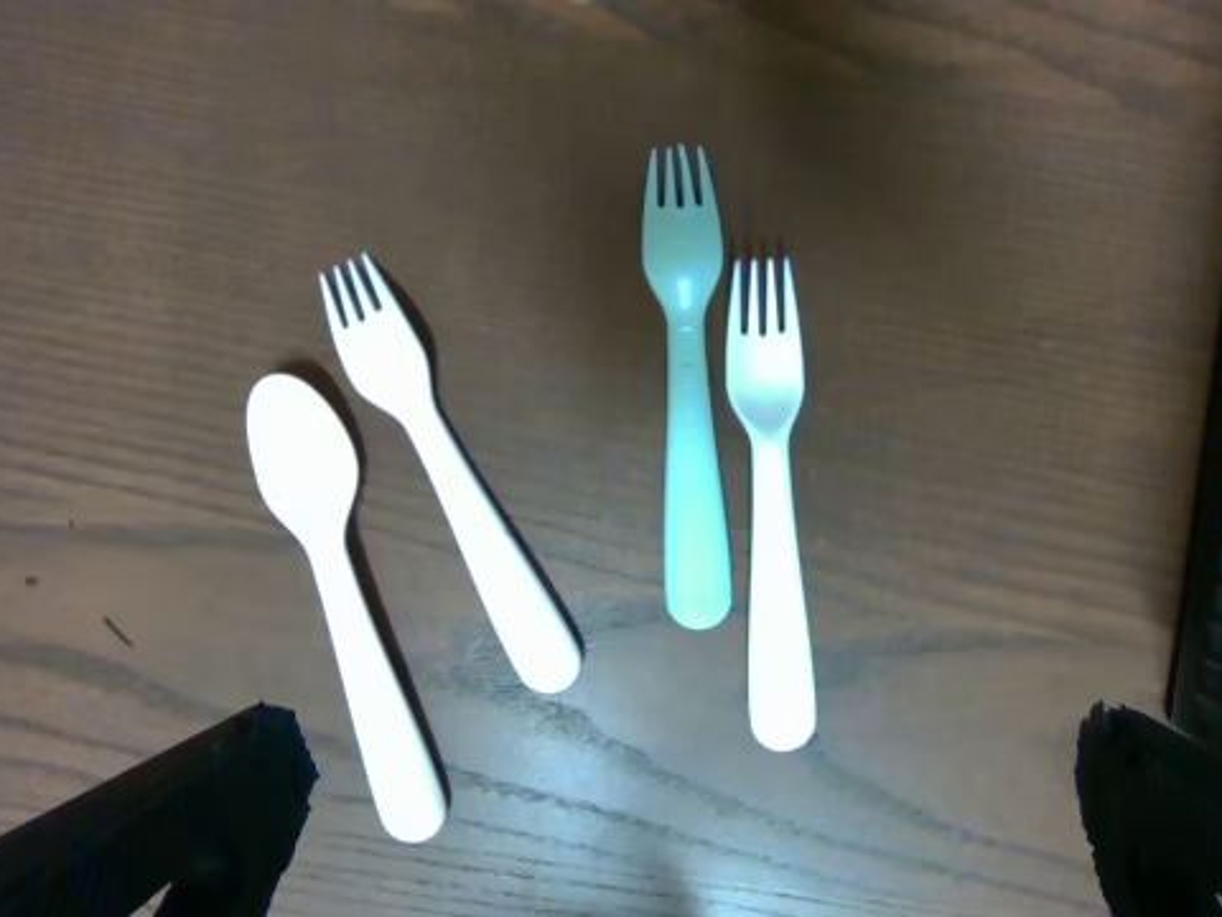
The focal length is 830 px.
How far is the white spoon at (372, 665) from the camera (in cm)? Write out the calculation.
Physical span ≈ 16.1 cm
Opposite edges: (276, 375), (429, 834)
Apparent span = sqrt((429 - 276)^2 + (834 - 375)^2) = 484 px
Depth = focal length * physical span / apparent span = 830 * 16.1 / 484 = 27.6 cm
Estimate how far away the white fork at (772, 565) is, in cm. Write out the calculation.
Physical span ≈ 15.1 cm
Opposite edges: (762, 299), (779, 750)
Apparent span = sqrt((779 - 762)^2 + (750 - 299)^2) = 451 px
Depth = focal length * physical span / apparent span = 830 * 15.1 / 451 = 27.8 cm
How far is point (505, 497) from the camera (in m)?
0.278
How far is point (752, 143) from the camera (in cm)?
27.7
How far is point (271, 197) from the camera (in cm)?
27.5
